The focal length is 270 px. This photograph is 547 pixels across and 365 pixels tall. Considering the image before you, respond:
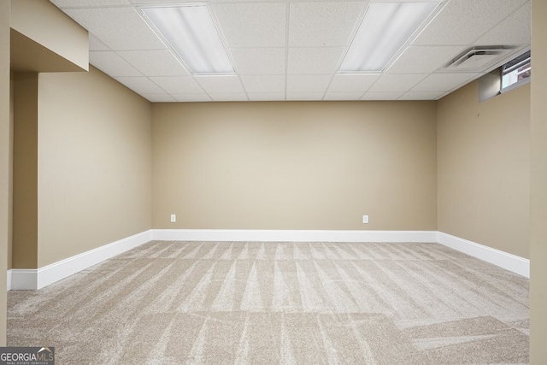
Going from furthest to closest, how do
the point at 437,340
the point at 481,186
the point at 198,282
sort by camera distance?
the point at 481,186
the point at 198,282
the point at 437,340

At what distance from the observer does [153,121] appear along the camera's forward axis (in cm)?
520

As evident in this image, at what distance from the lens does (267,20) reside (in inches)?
98.0

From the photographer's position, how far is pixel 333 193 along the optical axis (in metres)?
5.08

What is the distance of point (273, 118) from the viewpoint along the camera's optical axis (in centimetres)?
511

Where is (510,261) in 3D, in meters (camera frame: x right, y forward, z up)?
(2.91, 3.35, -0.98)

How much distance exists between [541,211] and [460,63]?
9.67 ft

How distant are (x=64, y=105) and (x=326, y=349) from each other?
11.7 feet

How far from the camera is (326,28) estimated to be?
104 inches

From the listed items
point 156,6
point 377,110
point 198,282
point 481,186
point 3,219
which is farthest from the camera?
point 377,110

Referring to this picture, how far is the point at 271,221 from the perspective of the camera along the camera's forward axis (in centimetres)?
508

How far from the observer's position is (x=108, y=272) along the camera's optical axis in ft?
10.6

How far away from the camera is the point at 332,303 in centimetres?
238

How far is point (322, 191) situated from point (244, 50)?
9.45ft

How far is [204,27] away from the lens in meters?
2.73

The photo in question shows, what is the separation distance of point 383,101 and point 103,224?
5017mm

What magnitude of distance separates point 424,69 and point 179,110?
410cm

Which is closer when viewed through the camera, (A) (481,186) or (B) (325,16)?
(B) (325,16)

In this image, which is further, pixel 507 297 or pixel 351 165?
pixel 351 165

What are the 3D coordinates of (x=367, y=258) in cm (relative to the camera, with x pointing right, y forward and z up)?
(133, 388, -108)

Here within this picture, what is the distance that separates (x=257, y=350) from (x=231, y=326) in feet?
1.17

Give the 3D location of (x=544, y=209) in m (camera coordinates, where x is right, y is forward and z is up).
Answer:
(1.17, 1.18, -0.12)

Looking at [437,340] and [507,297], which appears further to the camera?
[507,297]
